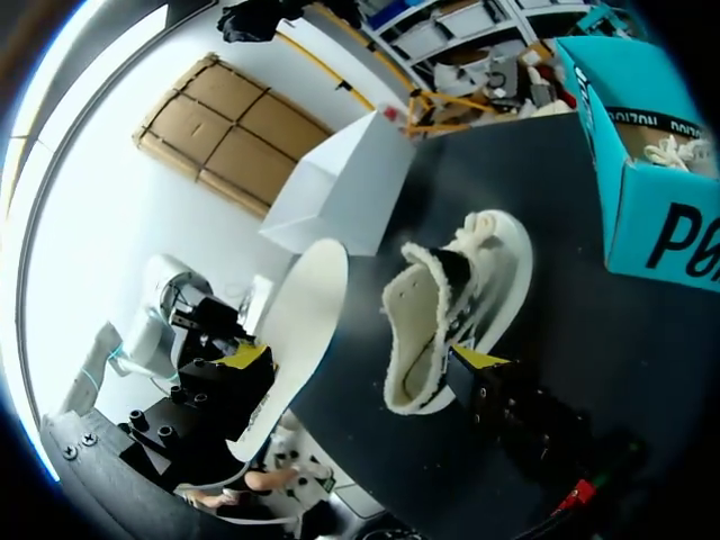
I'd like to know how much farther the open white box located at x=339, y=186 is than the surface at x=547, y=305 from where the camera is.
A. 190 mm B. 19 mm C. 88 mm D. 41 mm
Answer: A. 190 mm
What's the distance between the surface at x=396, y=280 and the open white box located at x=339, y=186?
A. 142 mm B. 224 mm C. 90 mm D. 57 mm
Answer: B. 224 mm
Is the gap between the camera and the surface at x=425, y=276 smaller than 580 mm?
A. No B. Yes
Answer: B. Yes
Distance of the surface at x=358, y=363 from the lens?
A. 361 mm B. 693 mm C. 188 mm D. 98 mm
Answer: A. 361 mm
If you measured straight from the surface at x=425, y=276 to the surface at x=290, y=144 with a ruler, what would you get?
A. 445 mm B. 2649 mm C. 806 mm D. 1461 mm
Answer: D. 1461 mm
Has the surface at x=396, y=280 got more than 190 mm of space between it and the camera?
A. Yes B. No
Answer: A. Yes
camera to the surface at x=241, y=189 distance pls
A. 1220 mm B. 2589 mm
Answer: A. 1220 mm
